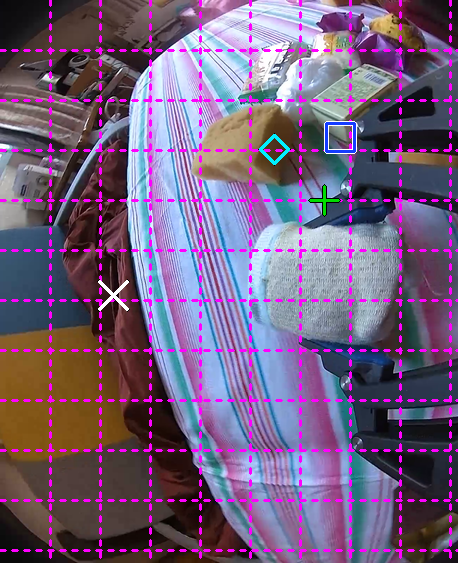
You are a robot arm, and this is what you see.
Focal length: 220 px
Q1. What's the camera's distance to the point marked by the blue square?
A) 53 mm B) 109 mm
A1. B

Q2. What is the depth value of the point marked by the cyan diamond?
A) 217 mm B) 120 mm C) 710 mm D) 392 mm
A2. B

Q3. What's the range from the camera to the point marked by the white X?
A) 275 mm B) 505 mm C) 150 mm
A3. A

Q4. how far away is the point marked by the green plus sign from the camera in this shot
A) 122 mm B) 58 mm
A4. A

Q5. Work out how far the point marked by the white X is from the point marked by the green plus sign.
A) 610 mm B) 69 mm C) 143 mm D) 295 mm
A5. D

